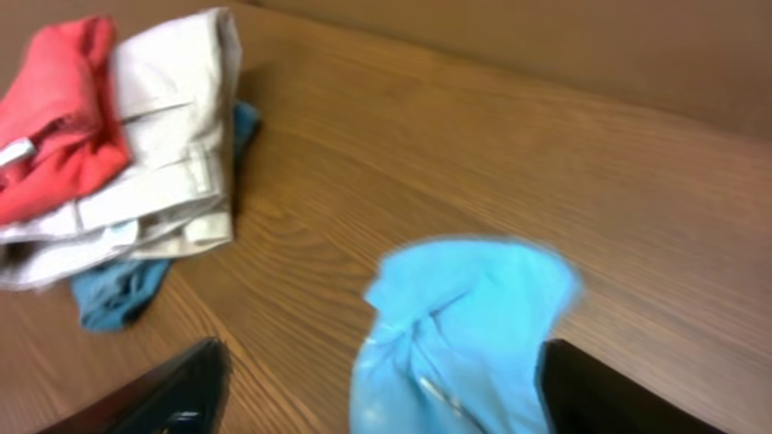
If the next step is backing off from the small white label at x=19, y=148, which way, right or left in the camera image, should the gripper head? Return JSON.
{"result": "right"}

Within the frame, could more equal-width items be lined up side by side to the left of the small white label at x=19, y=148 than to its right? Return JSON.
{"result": "no"}

